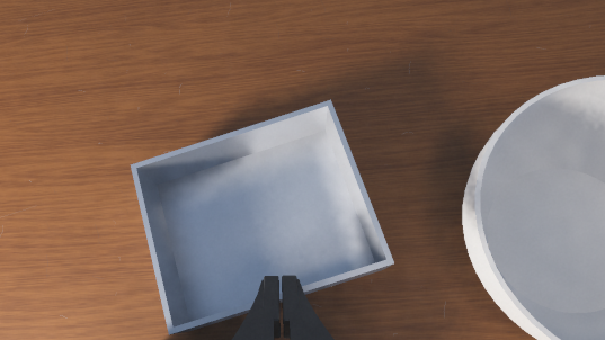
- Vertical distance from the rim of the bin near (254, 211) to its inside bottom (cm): 3.2
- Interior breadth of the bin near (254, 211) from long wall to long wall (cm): 9.2
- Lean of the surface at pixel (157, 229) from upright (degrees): 0
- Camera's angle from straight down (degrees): 20
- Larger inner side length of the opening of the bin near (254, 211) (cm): 11.6
